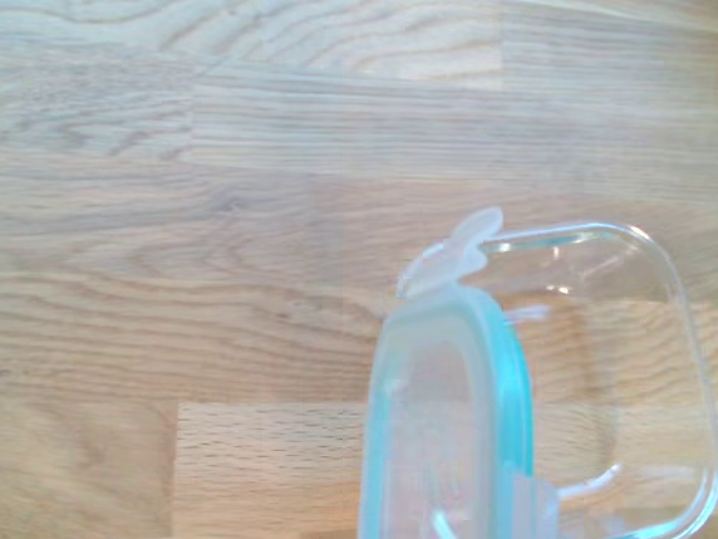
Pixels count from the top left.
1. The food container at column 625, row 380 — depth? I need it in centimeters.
35.9 cm
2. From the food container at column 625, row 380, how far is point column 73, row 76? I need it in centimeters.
28.2 cm
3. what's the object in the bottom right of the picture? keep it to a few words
a clear container with a lid
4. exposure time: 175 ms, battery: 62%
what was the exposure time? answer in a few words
175 ms
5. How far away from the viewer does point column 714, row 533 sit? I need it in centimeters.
35.7 cm
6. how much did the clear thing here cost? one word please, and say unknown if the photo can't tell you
unknown
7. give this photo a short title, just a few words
clear container on wood
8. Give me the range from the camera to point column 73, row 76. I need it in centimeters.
31.5 cm
